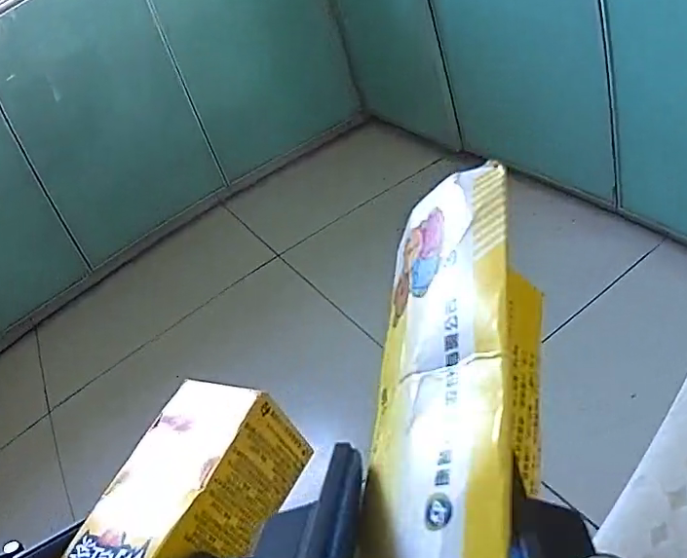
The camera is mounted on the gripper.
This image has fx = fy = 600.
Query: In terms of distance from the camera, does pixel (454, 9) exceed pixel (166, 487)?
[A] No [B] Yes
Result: B
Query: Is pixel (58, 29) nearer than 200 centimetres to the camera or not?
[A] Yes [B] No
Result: A
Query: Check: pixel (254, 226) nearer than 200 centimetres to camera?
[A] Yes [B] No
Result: A
